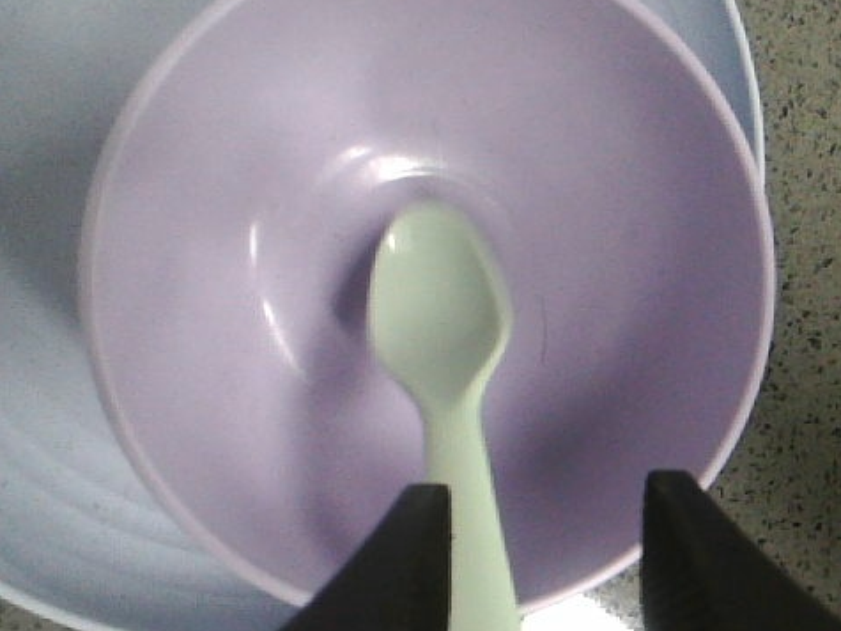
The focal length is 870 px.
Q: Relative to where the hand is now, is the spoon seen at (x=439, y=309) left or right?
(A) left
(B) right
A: (A)
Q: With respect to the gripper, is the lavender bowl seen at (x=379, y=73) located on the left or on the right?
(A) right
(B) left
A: (B)
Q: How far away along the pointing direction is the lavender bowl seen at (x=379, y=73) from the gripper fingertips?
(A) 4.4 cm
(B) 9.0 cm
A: (B)
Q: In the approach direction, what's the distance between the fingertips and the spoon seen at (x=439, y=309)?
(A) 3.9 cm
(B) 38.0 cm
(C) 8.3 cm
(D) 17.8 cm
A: (C)
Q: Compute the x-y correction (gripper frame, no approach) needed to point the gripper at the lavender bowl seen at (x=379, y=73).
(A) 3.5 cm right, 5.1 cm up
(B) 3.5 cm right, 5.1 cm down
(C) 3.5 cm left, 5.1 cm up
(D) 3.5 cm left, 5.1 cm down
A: (C)
